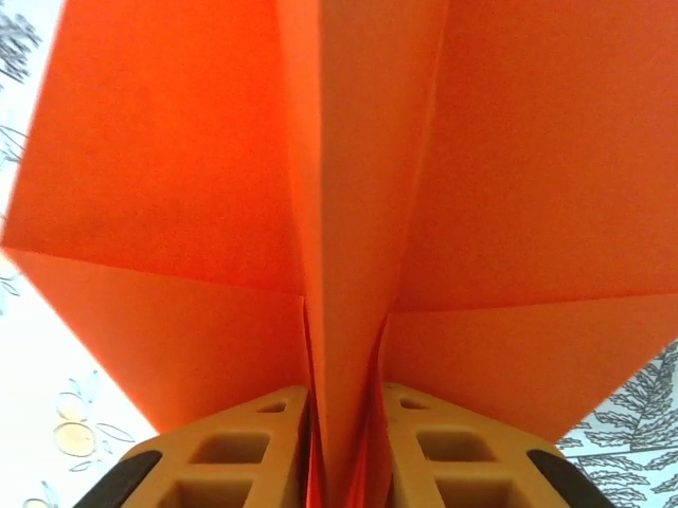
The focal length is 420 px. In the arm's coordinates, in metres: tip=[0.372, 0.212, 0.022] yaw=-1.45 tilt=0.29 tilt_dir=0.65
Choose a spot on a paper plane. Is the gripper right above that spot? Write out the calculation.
Paper plane: at (350, 212)
Going straight down, the gripper lands at: (342, 405)
Offset right in the picture ~ 0.002 m
Offset up in the picture ~ 0.044 m
Picture right, in the arm's axes = (cos(yaw), sin(yaw)) = (cos(-1.45), sin(-1.45)) = (0.121, -0.993)
Picture up, in the arm's axes = (-sin(yaw), cos(yaw)) = (0.993, 0.121)
Move = offset right * picture right + offset up * picture up = 0.002 * (0.121, -0.993) + 0.044 * (0.993, 0.121) = (0.044, 0.003) m
Goal = tip + move = (0.372, 0.212) + (0.044, 0.003) = (0.416, 0.215) m
Length of the move = sqrt(0.044**2 + 0.003**2) = 0.044 m
Lined up (within 0.02 m)? 0.044 >= 0.02, so no
